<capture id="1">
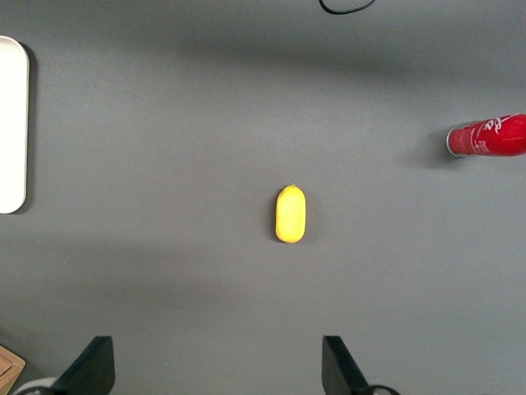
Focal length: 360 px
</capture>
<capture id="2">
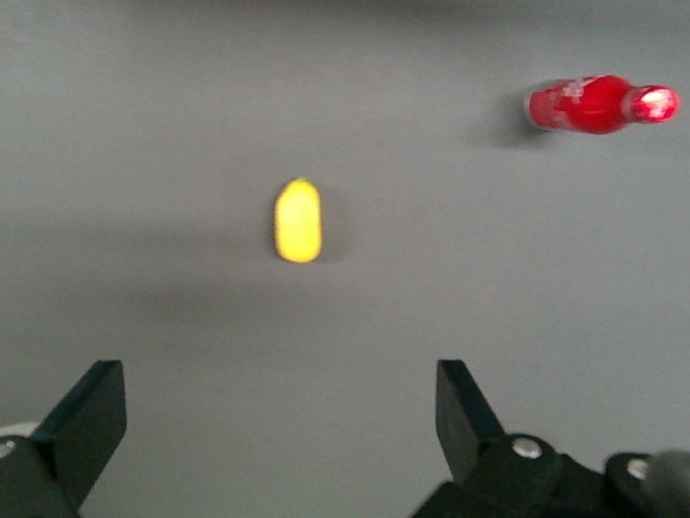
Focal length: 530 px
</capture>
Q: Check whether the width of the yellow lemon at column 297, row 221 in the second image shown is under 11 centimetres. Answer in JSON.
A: {"estimate": true}
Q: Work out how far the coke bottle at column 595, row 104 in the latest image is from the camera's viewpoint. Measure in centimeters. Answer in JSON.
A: {"estimate_cm": 43.4}
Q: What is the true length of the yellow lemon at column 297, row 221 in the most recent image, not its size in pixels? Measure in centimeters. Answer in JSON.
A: {"estimate_cm": 8.6}
